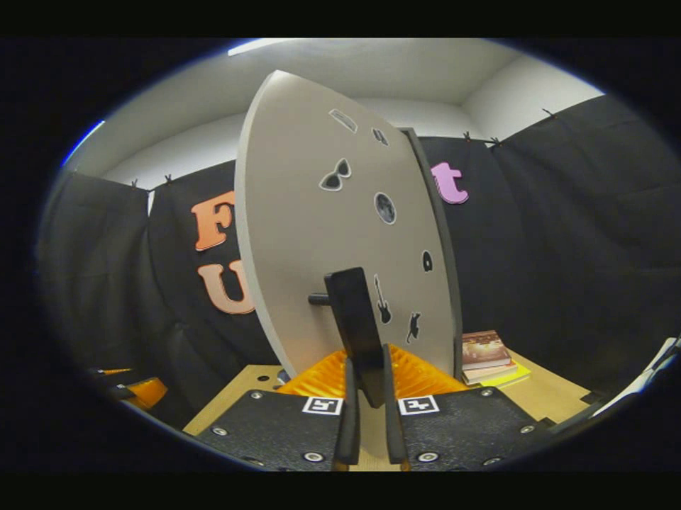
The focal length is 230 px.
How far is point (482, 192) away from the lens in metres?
0.862

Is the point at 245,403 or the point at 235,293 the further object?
the point at 235,293

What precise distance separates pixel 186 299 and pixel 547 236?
1.611 metres

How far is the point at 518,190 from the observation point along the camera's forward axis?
79.5 cm

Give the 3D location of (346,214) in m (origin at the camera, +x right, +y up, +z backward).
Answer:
(0.004, 0.036, -0.175)

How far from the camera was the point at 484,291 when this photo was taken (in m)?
0.823

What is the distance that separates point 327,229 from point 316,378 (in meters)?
0.110

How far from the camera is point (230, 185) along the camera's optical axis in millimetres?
848

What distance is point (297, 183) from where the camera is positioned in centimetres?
14.5

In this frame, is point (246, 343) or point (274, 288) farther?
point (246, 343)

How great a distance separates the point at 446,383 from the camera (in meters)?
0.085

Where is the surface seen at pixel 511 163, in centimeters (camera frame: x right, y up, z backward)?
(84.8, 54.6, -80.4)

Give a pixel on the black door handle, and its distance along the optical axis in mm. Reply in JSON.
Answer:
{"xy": [353, 316], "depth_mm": 125}

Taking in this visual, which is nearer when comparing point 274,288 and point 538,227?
point 274,288

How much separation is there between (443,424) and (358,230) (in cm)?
15.9

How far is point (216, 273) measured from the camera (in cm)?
77.3

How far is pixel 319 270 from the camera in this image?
0.477 feet

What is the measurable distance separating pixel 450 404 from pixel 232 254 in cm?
87.9
